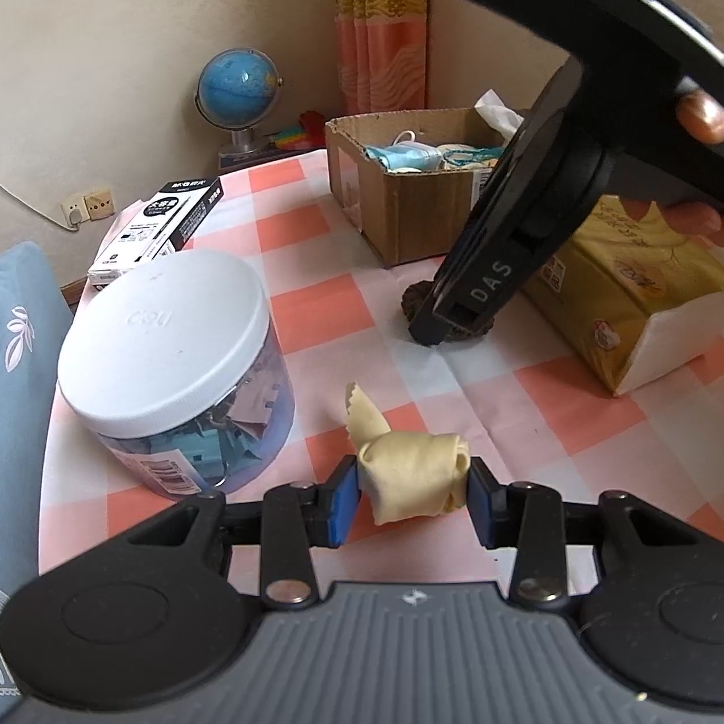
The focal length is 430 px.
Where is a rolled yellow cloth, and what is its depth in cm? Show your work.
Position in the image: (416, 472)
Edge pixels: (356, 455), (462, 438)
Size in pixels = √((462 − 356)² + (455 − 438)²) = 107 px
Actual size ≈ 3.6 cm
Depth = focal length × actual size ÷ size in pixels = 430 × 3.6 ÷ 107 = 14.5 cm
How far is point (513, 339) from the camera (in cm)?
23.4
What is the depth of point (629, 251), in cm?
19.5
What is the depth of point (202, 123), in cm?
93.5
